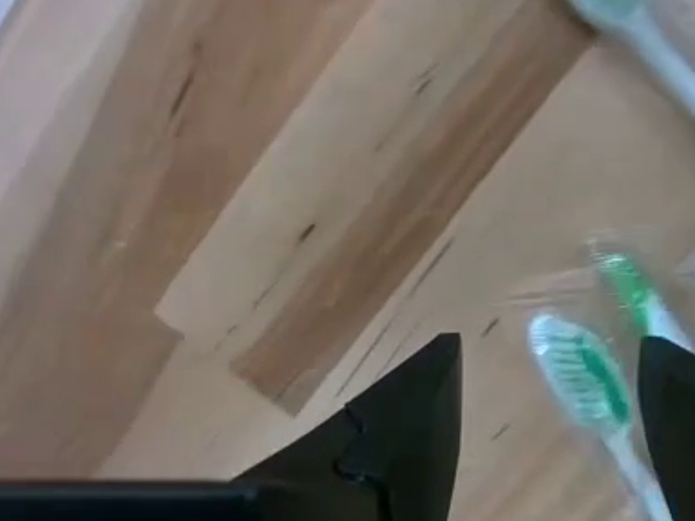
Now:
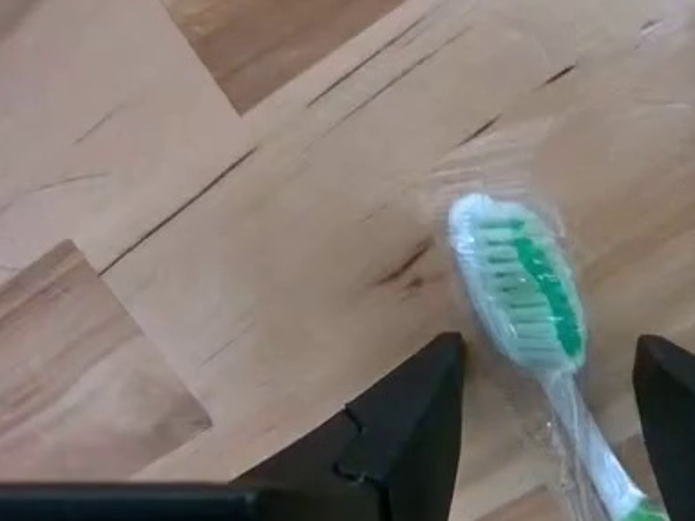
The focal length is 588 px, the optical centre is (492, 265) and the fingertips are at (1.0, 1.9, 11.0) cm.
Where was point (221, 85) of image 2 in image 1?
[277, 400]
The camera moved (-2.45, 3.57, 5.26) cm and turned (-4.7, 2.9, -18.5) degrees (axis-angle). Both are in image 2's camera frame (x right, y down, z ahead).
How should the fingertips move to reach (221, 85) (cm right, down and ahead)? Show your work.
Same point in image 1: (277, 400)
Lens distortion: small
With the camera's turn undone = (277, 400) rotated by (4.7, -2.9, 18.5) degrees = (221, 273)
Parallax in y = 273 - 85 = 188 px
Pixels from centre = 273 - 265 = 8 px
Depth = (focal length × move down - pixels from centre × move ahead) / parallax = (588 × 3.57 - 8 × 5.26) / 188 = (2099.16 - 42.08) / 188 = 2057.08 / 188 = 10.9 cm
Right of the camera = (x - centre x) × depth / focal length = (221 - 492) × 10.9 / 588 = -5.0 cm
Down from the camera = (y - centre y) × depth / focal length = (85 - 265) × 10.9 / 588 = -3.3 cm
From the fingertips = (right, down, depth) - fingertips = (-5.0, -3.3, 10.9) - (1.0, 1.9, 11.0) = (-6.0, -5.2, -0.1) cm
Between the fingers? no
